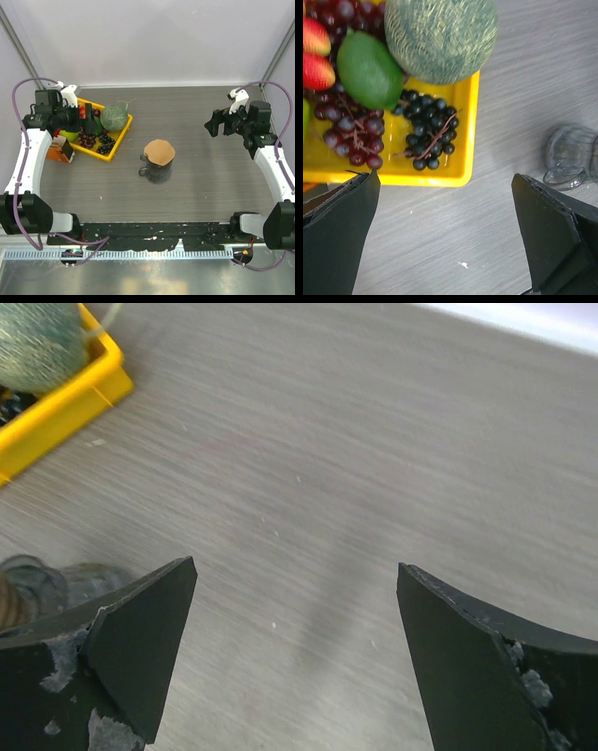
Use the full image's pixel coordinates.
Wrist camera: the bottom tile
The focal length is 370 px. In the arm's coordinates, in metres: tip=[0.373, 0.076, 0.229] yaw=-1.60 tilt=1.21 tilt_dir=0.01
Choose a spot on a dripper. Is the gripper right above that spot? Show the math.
Dripper: pixel (32, 579)
Going straight down, the gripper lands at: (323, 618)
Offset right in the image: about -0.217 m
Offset up in the image: about 0.020 m
Image right, in the arm's axes = (cos(yaw), sin(yaw)) = (cos(-1.60), sin(-1.60)) = (-0.029, -1.000)
Image up, in the arm's axes = (-sin(yaw), cos(yaw)) = (1.000, -0.029)
Move = offset right * image right + offset up * image up = -0.217 * (-0.029, -1.000) + 0.020 * (1.000, -0.029) = (0.026, 0.216) m
Goal = tip + move = (0.373, 0.076) + (0.026, 0.216) = (0.399, 0.292) m
Length of the move = sqrt(0.026^2 + 0.216^2) = 0.218 m
Lined up (within 0.02 m)? 0.218 >= 0.02, so no
